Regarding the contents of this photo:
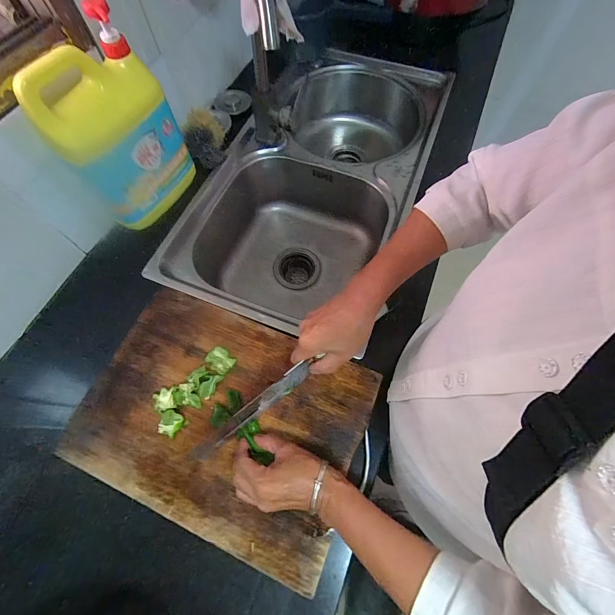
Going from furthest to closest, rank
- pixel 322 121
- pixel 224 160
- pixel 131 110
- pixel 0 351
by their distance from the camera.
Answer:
pixel 322 121, pixel 224 160, pixel 0 351, pixel 131 110

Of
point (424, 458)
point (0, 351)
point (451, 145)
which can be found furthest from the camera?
point (451, 145)

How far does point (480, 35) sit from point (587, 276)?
1.114 metres

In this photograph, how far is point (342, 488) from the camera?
14.29 inches

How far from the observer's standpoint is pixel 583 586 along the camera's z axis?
16.0cm

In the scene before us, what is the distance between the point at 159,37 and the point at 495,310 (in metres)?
0.680

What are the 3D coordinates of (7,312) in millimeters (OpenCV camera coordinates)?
(-468, 6, 506)

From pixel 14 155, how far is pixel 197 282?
0.958 feet

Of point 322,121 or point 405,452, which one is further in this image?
point 322,121

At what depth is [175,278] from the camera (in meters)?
0.564

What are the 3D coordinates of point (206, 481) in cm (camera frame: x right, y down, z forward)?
(-12.9, 22.0, 43.2)

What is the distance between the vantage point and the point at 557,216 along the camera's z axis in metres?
0.222

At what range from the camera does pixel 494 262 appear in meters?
0.262

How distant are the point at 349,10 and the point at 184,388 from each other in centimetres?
82.8

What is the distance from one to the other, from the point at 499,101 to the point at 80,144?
4.021 feet

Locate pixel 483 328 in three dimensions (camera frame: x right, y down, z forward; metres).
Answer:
(0.138, 0.016, 0.256)

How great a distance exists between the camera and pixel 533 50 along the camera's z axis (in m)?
0.914

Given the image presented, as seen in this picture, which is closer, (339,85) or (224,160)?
(224,160)

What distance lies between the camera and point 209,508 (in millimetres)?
420

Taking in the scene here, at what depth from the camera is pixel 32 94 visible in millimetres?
360

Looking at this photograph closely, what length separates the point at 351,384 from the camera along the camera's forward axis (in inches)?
18.58

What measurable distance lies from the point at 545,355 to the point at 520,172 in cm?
18.3

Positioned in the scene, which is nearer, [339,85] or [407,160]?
[407,160]
